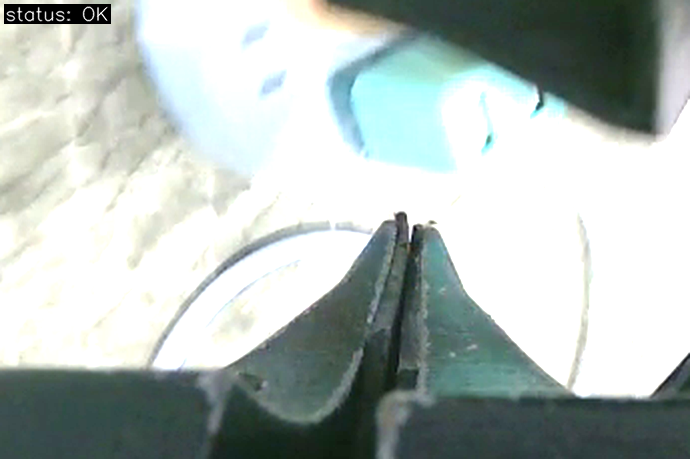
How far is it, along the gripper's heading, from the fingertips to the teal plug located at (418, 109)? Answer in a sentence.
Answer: Counting only the direction the gripper points, the teal plug located at (418, 109) is ahead of the jaw tips by 0.036 meters.
